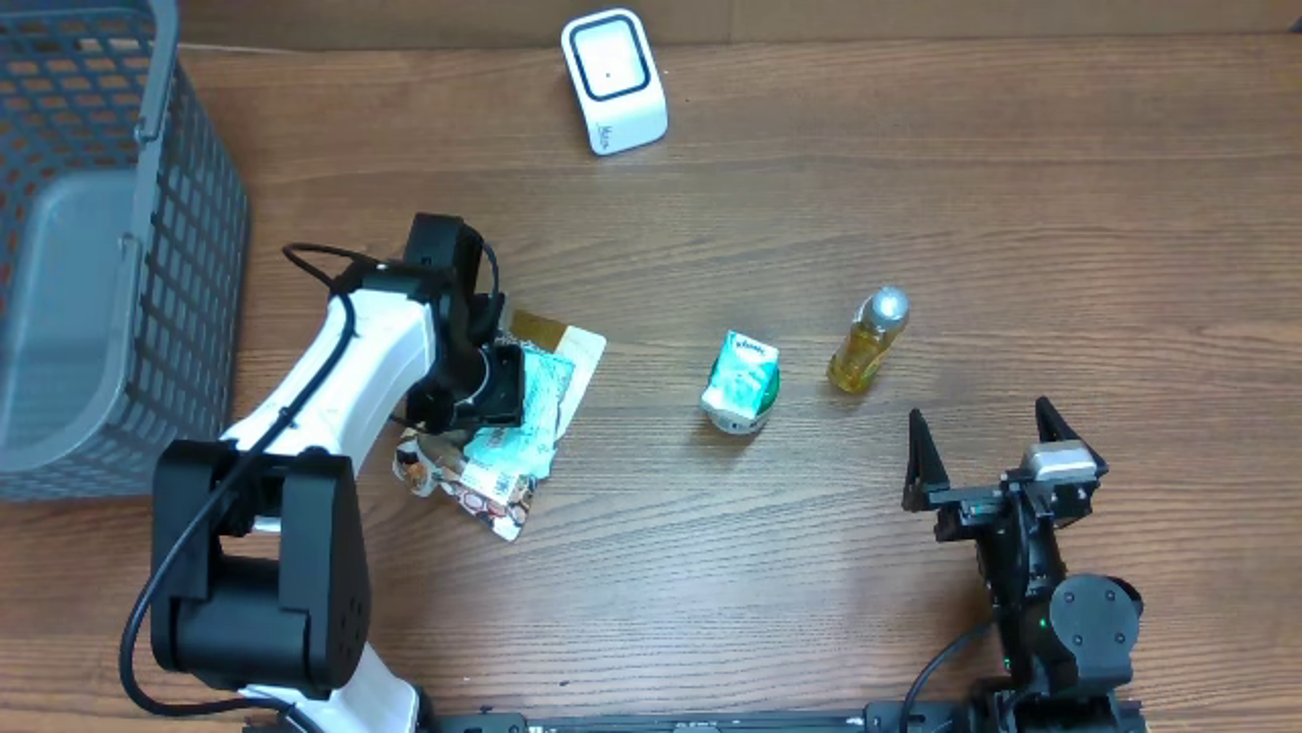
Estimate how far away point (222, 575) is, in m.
0.471
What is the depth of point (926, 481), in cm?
69.6
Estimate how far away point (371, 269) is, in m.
0.641
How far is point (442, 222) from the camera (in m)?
0.724
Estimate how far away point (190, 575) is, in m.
0.454
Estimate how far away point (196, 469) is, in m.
0.451
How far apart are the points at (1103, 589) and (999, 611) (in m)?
0.098
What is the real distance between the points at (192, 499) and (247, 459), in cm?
3.2
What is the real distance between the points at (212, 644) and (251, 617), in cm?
2.3
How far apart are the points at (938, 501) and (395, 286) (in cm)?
42.5
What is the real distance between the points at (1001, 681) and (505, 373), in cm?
46.6
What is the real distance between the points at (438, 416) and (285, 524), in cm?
34.9
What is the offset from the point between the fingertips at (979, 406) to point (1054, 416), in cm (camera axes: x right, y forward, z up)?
5.1, -2.3, -0.7
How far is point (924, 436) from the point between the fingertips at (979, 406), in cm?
6.1
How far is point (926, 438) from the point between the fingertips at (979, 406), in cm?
6.2
